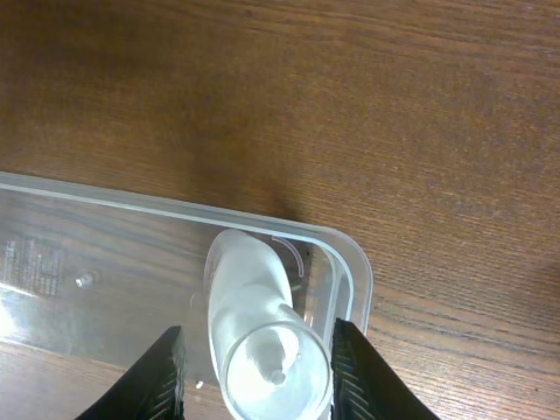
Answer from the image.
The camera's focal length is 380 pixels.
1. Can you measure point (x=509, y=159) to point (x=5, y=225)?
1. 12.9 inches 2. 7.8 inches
1
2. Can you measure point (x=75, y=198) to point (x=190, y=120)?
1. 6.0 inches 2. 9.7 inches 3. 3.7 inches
3
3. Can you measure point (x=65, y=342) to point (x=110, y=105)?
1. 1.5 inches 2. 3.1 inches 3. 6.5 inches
3
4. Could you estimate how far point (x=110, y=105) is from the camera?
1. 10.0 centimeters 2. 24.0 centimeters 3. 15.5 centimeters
2
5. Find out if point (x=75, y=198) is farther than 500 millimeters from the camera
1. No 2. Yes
1
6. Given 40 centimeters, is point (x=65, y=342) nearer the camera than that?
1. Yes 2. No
1
